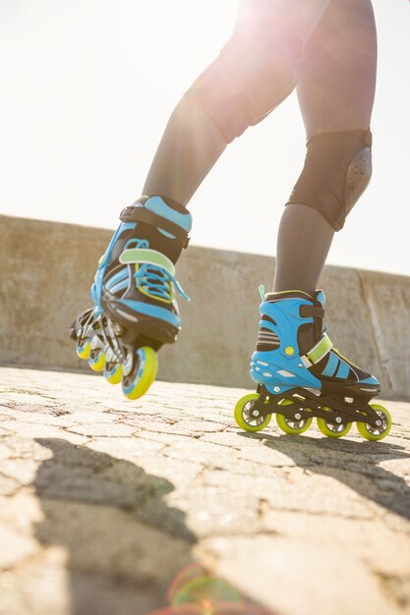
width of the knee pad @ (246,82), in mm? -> 125
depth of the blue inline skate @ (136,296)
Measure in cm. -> 117
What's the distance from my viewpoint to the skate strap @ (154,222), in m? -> 1.25
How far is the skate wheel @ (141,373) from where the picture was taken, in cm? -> 112
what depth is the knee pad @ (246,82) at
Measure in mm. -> 1295
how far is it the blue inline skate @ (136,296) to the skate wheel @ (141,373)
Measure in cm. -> 12
